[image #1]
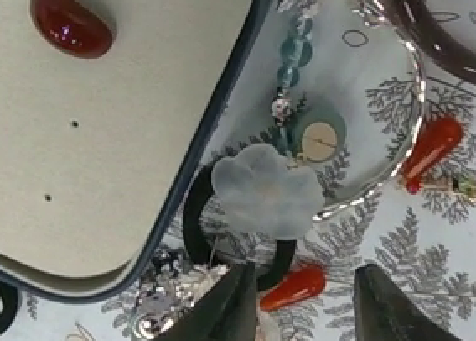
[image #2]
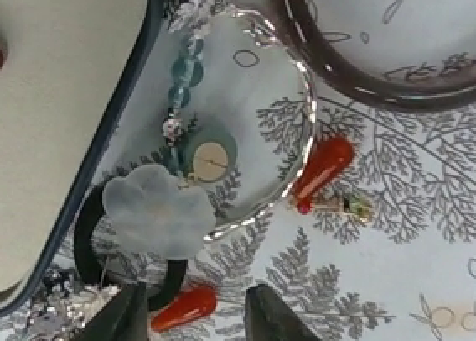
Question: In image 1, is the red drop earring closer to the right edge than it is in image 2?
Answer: yes

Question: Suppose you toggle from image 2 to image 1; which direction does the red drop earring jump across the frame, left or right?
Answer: right

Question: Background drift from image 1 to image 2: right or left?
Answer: left

